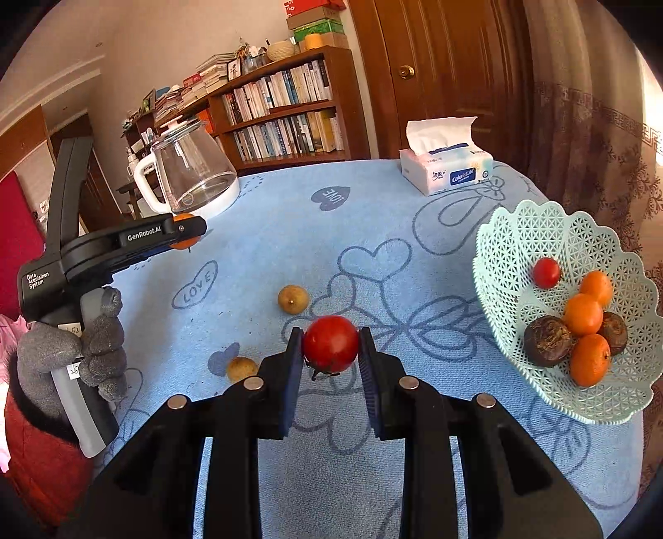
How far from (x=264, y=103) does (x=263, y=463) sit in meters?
1.442

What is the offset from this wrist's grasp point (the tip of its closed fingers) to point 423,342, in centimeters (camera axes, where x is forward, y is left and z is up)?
(5.1, -7.1, -1.7)

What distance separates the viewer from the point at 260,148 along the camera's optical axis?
1.337m

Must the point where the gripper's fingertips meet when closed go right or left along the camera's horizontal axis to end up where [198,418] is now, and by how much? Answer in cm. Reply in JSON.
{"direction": "left", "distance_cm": 4.1}

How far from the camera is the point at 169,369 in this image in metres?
0.207

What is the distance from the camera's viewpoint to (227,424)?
55mm

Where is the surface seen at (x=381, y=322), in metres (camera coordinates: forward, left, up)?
(0.203, -0.043, -0.041)

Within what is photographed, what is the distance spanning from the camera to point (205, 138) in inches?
15.00

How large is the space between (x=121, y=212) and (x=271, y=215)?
186.14 inches

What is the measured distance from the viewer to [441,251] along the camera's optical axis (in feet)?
0.799

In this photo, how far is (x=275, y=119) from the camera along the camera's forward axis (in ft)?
3.782

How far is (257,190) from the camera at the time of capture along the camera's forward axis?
465mm

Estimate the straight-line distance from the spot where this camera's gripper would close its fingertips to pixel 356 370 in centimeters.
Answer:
6.3

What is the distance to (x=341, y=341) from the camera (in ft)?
0.355

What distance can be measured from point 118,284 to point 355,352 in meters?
0.442

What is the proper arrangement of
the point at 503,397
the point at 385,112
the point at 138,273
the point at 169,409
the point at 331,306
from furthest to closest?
the point at 385,112 > the point at 138,273 > the point at 331,306 > the point at 503,397 > the point at 169,409

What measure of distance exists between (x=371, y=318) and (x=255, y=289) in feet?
0.424

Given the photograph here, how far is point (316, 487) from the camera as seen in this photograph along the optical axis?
4.65 inches

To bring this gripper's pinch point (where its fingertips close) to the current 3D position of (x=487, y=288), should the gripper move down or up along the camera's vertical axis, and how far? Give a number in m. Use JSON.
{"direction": "up", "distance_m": 0.024}

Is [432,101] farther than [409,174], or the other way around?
[432,101]

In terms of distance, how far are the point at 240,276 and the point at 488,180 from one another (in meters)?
0.384

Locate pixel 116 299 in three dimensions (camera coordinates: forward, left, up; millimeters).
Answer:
(133, 149, -19)

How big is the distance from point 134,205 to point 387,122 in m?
2.932

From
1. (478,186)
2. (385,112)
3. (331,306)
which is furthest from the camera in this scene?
(385,112)

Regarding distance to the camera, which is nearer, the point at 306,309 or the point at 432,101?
the point at 306,309

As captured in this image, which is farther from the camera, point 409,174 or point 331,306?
point 409,174

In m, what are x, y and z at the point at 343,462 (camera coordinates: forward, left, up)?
(0.129, -0.009, -0.121)
